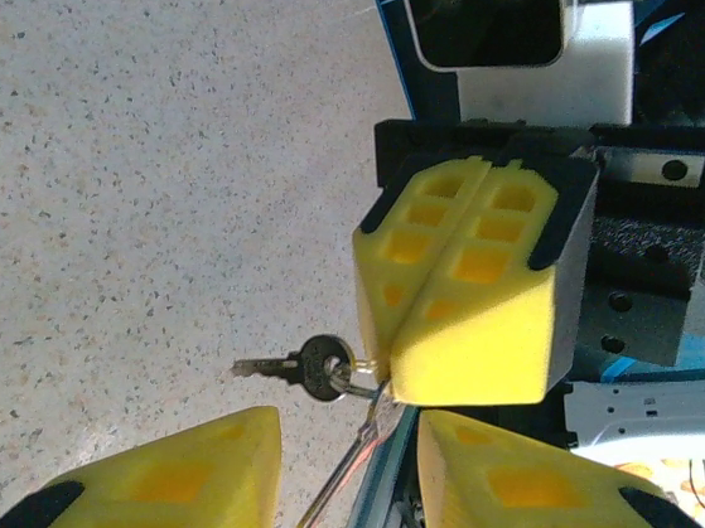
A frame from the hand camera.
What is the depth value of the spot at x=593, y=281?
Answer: roughly 150 mm
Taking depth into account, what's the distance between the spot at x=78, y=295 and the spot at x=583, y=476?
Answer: roughly 202 mm
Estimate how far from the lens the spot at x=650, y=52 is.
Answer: roughly 188 mm
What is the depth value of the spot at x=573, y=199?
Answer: roughly 113 mm
